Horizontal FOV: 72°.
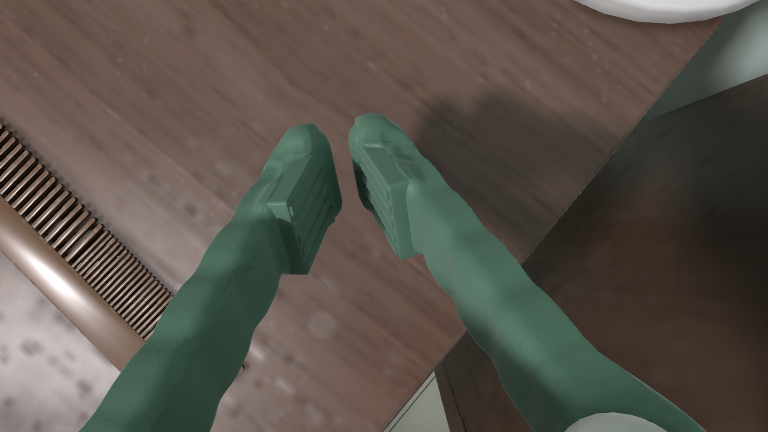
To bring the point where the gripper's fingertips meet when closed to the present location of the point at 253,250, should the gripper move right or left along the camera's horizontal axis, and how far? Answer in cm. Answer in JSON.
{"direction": "left", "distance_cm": 1.8}

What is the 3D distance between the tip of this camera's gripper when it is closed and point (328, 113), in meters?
0.065

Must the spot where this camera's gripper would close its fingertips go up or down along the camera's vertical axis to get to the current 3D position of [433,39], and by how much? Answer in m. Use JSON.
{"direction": "up", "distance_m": 0.060}

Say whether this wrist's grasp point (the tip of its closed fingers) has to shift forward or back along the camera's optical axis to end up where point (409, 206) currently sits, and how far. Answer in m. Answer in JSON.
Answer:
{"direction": "back", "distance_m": 0.037}

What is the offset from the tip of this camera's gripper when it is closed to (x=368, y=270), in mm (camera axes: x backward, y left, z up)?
(-57, -6, -42)

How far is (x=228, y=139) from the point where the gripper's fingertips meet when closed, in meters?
0.083

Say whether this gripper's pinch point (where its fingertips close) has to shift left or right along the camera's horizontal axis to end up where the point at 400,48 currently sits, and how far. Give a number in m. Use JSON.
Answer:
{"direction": "right", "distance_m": 0.020}

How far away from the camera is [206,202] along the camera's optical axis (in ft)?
0.769

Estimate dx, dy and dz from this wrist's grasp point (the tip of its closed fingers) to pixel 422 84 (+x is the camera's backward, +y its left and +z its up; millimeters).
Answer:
(-57, -30, 40)

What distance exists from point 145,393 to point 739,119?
0.487m

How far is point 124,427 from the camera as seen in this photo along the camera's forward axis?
87 millimetres

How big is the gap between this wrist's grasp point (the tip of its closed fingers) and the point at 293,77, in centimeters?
7.8

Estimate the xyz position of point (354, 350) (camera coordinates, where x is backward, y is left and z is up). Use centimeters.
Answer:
(-23.3, 1.3, -5.9)

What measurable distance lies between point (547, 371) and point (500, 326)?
1.4cm

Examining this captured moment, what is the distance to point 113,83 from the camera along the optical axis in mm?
235

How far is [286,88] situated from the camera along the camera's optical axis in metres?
0.234

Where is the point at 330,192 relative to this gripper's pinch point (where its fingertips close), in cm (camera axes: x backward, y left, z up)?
(0.8, 0.4, -1.0)

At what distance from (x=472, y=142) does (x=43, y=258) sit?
196 millimetres

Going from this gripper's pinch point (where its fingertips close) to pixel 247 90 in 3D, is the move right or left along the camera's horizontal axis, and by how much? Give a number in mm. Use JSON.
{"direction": "left", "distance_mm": 48}

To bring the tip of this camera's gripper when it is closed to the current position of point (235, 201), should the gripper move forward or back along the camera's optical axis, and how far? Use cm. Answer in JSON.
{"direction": "forward", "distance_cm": 5.9}
